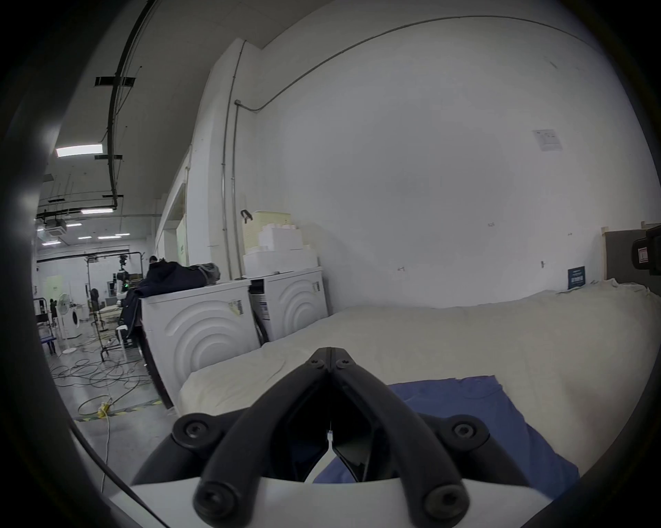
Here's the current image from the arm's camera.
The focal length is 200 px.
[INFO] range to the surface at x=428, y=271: 116.7cm
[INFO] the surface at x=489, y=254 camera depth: 93.1cm
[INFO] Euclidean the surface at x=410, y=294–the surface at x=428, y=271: 20.0cm
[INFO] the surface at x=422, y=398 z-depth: 36.8cm
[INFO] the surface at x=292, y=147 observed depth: 173.7cm
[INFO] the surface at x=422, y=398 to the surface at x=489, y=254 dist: 100.3cm
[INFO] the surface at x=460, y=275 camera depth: 104.8cm
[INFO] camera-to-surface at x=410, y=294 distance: 124.5cm
